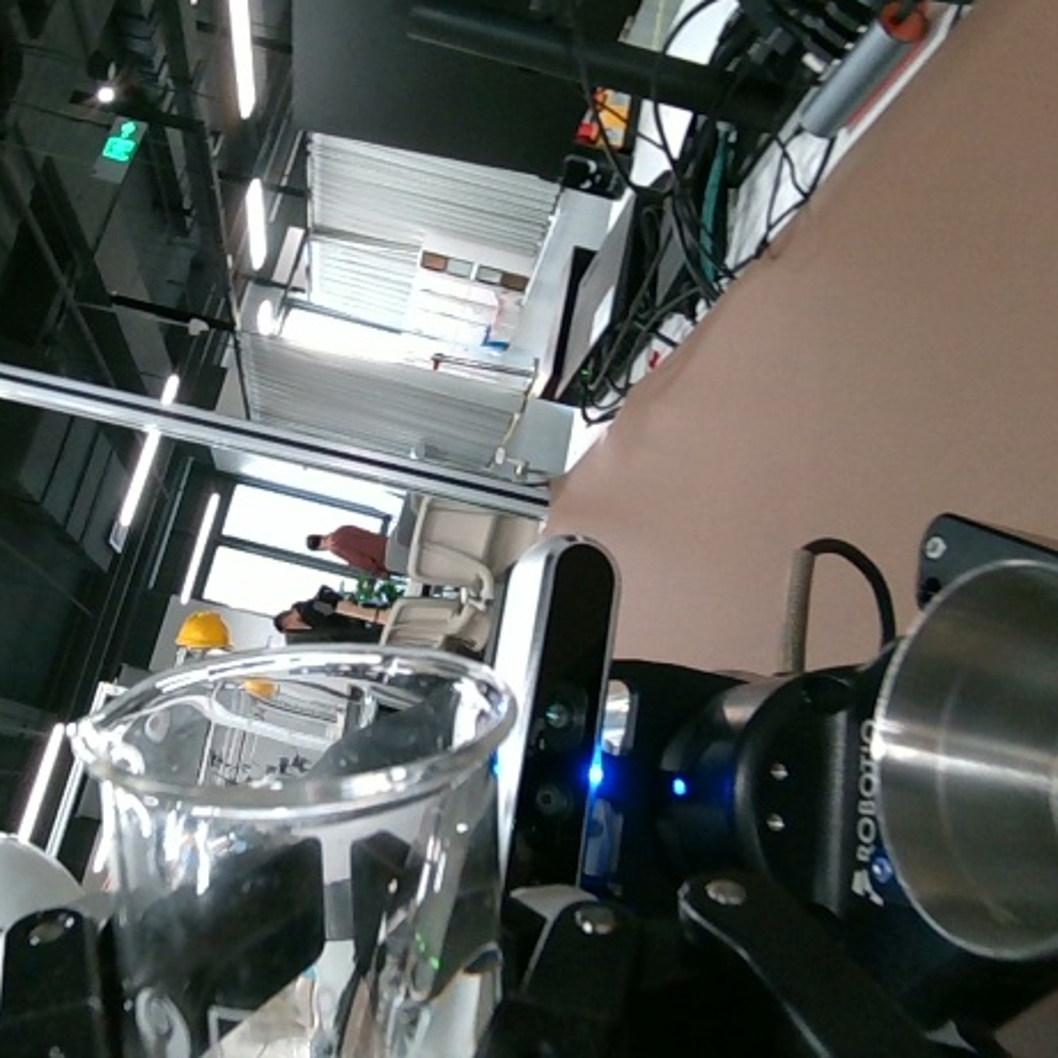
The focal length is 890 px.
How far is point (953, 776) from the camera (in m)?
0.147
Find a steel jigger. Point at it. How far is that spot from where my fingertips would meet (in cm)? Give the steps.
Where the fingertips would meet: pixel (343, 834), depth ~ 16.4 cm
Steel jigger: pixel (1010, 763), depth ~ 14.2 cm
Ahead = object depth - fingertip depth = 14.2 - 16.4 = -2.2 cm
Right of the fingertips ~ 10.9 cm
Down from the fingertips ~ -1.9 cm
Distance = sqrt(ahead**2 + right**2 + down**2) = sqrt((-2.2)**2 + 10.9**2 + (-1.9)**2) = 11.3 cm
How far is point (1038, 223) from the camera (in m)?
0.384
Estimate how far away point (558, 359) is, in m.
1.268
